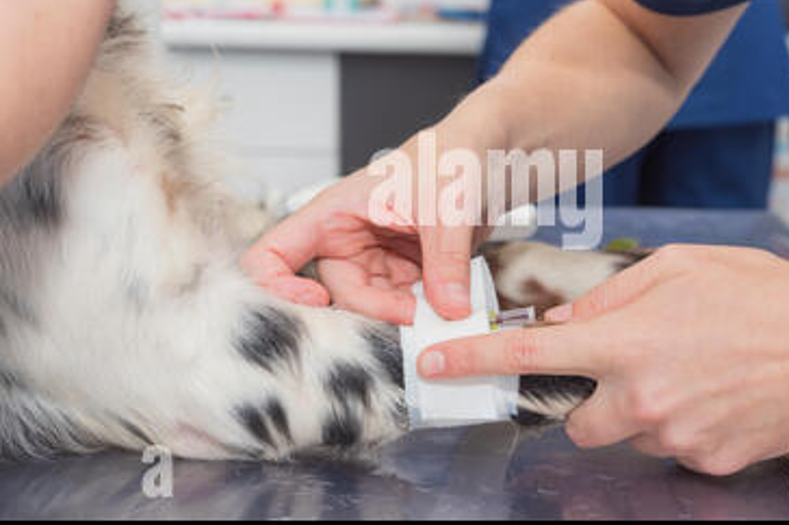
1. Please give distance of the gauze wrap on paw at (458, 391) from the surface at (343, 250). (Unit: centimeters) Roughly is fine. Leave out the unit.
12
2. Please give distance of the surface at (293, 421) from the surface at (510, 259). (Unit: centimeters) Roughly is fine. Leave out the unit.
15
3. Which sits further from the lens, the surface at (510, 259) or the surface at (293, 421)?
surface at (510, 259)
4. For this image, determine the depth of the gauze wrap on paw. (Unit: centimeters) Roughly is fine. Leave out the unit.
63
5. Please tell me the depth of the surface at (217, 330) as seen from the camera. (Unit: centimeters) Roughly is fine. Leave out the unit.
63
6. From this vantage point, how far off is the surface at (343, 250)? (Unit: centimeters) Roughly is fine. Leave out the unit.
72
